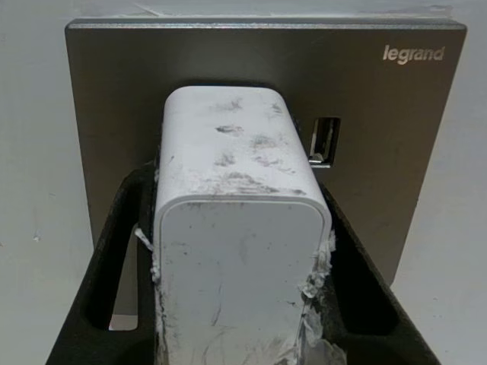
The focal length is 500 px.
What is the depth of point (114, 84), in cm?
11.9
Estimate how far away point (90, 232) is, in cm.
14.8
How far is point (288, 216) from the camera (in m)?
0.086
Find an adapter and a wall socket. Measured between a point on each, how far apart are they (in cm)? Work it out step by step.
Adapter: pixel (239, 245), depth ≈ 8.9 cm
Wall socket: pixel (398, 153), depth ≈ 12.5 cm
Gap across the image ≈ 4.9 cm
Depth gap = 12.5 - 8.9 = 3.6 cm
Straight-line distance = √(gap across the image² + depth gap²) = √(4.9² + 3.6²) = 6.1 cm
